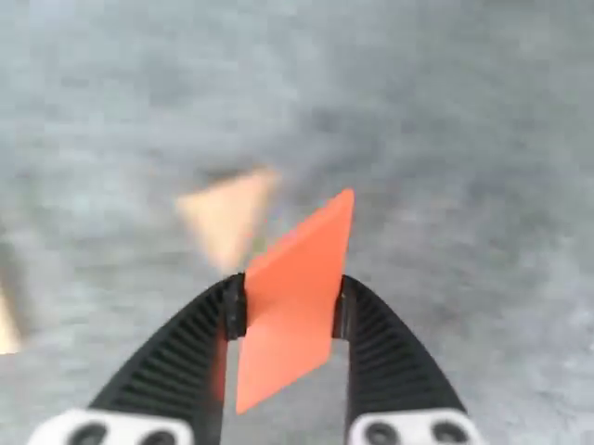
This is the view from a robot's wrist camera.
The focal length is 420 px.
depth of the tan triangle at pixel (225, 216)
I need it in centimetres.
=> Maybe 15.4 cm.
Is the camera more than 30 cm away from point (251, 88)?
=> No
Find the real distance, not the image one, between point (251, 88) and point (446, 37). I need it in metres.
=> About 0.064 m apart.
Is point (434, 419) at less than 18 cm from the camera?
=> Yes
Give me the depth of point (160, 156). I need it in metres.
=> Around 0.146 m.
